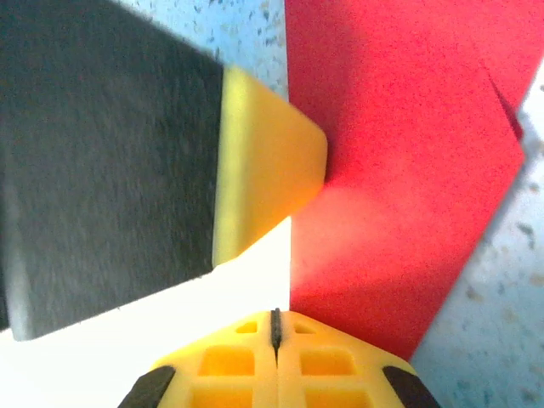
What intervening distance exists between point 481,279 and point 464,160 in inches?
0.98

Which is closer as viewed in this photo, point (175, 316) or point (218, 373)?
point (218, 373)

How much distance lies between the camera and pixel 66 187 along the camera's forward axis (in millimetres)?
44

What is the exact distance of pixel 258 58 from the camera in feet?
0.328

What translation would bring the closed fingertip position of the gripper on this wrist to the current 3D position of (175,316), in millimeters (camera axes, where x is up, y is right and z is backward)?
(-7, -39, -33)

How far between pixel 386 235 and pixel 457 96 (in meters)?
0.034

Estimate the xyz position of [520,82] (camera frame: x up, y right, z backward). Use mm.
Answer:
(24, 47, -63)

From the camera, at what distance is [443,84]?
0.071m

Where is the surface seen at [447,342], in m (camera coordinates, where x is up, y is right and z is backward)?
(-0.029, 0.038, -0.072)

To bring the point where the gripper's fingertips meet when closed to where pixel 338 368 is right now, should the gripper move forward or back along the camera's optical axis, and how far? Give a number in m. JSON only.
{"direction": "back", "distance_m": 0.022}

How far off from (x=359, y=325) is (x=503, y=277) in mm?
34

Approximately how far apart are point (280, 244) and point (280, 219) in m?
0.029

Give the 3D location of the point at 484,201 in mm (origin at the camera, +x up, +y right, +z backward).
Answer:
(1, 43, -67)

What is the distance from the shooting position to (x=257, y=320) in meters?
0.084

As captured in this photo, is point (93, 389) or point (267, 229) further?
point (93, 389)

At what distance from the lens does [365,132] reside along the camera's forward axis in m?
0.081

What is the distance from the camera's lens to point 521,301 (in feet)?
0.210

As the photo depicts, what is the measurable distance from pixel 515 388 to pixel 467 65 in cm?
6.5

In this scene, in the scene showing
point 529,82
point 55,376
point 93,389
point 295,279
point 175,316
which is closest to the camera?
point 529,82

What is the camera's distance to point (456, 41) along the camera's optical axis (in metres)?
0.069

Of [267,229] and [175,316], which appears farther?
[175,316]

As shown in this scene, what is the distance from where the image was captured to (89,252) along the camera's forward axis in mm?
48

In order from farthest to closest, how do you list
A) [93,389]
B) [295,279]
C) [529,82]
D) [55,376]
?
[55,376], [93,389], [295,279], [529,82]

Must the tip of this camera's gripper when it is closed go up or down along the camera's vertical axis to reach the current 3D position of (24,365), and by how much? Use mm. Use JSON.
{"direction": "down", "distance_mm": 73}

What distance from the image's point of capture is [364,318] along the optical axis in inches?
3.24

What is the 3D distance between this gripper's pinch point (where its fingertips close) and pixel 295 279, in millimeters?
15
